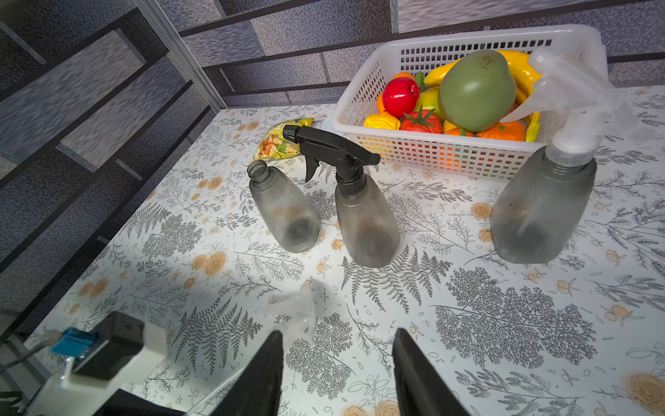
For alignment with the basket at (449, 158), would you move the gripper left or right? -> right
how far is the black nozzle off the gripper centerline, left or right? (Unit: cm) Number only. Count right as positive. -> -0.4
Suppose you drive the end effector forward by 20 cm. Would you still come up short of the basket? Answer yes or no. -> yes
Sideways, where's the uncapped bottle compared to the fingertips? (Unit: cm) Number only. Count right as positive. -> -7.7
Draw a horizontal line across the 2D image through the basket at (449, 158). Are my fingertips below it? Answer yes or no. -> yes
